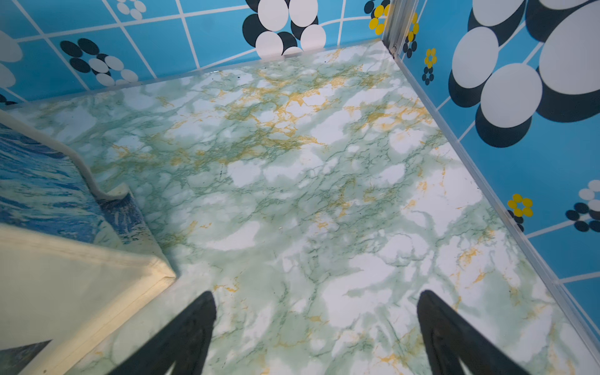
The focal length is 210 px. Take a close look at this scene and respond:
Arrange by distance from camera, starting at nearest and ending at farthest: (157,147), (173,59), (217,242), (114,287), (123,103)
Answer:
(114,287), (217,242), (157,147), (123,103), (173,59)

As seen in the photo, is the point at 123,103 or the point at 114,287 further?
the point at 123,103

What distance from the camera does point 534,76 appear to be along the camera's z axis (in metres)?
0.261

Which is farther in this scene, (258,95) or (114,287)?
(258,95)

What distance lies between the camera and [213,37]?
1.305 feet

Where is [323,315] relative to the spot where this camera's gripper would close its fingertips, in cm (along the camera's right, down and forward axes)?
(1.2, 8.1, 12.7)

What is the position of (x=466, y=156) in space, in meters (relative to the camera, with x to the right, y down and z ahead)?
(0.271, -0.044, 0.368)

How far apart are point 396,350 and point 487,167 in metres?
0.299

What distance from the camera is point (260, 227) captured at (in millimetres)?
264

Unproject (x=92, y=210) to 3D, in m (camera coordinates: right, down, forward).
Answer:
(-0.201, 0.023, 0.192)

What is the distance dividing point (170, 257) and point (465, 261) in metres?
0.349

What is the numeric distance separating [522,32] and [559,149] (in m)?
0.145

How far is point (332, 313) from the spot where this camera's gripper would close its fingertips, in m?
0.152

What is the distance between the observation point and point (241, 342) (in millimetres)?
211

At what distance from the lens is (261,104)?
360 millimetres

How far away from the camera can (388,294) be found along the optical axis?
23.2 cm

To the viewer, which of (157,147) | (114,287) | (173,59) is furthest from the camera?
(173,59)

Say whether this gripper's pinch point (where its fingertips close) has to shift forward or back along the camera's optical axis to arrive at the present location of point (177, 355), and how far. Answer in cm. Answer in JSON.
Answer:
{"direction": "back", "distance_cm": 2.4}

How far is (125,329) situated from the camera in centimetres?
21.6

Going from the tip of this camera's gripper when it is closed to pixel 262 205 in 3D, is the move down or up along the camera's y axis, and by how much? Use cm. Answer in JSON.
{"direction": "up", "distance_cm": 2.4}

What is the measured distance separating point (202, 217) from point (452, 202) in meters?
0.330

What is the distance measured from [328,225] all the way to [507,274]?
0.688ft

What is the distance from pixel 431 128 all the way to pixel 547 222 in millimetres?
188

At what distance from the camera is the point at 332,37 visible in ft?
1.498

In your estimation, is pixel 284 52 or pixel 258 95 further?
pixel 284 52

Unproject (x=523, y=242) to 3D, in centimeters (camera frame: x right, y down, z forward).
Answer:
(30.5, 8.0, 30.2)

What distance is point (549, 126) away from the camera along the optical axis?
0.257 m
